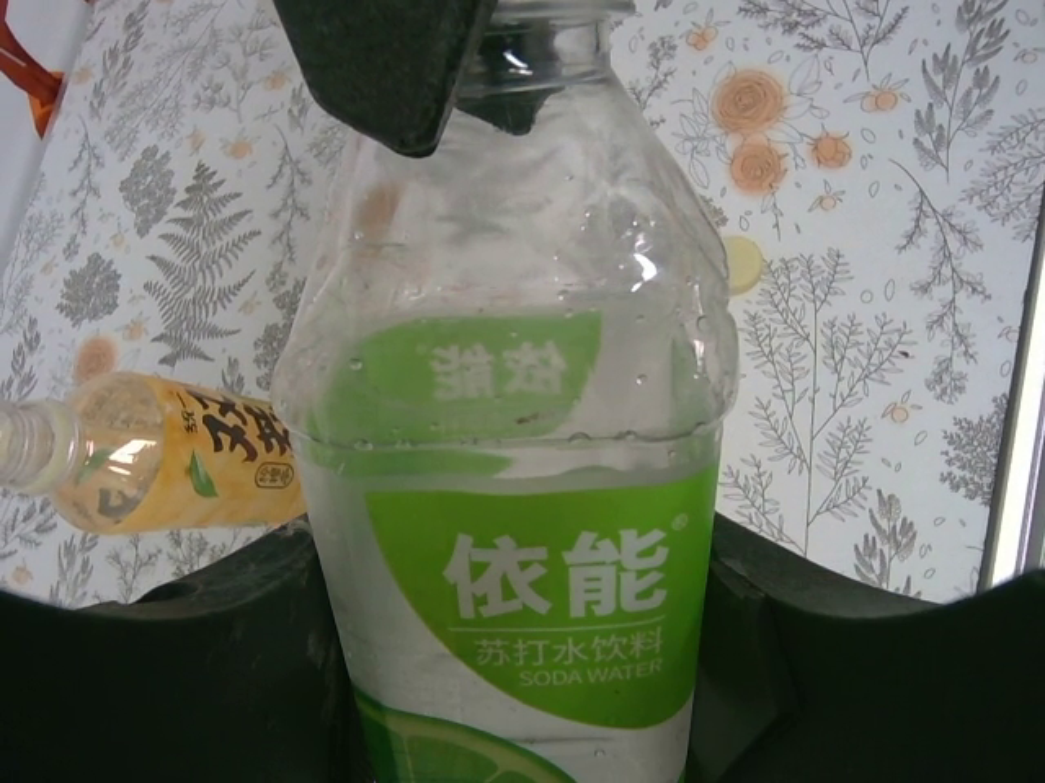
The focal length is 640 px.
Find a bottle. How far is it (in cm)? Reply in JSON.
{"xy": [142, 452], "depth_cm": 22.6}
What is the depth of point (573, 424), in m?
0.066
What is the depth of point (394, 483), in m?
0.069
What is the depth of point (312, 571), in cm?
8.3
